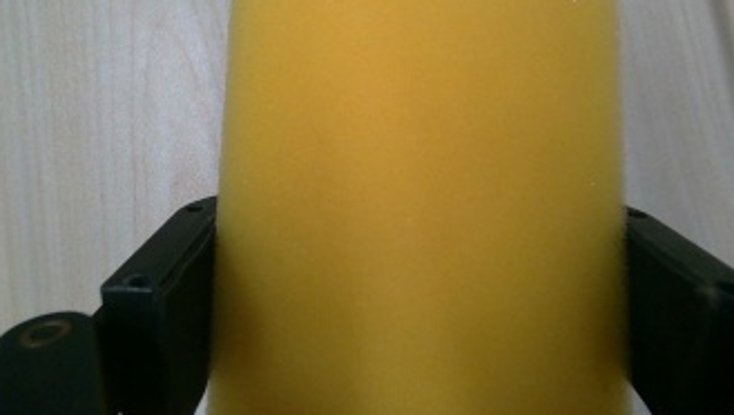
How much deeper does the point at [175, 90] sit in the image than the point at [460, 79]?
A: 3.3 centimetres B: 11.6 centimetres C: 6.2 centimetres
C
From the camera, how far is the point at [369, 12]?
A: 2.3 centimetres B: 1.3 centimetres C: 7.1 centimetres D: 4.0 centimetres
C
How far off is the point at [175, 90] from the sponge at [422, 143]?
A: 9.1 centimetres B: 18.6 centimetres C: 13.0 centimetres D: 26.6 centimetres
A
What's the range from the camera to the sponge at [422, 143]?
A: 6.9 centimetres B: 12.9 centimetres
A
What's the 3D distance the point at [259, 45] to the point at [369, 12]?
1.7 centimetres
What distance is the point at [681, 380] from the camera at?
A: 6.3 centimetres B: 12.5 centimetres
A
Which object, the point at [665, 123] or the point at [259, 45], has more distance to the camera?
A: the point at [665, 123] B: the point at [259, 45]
A
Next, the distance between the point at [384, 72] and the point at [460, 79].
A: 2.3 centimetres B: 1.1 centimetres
B
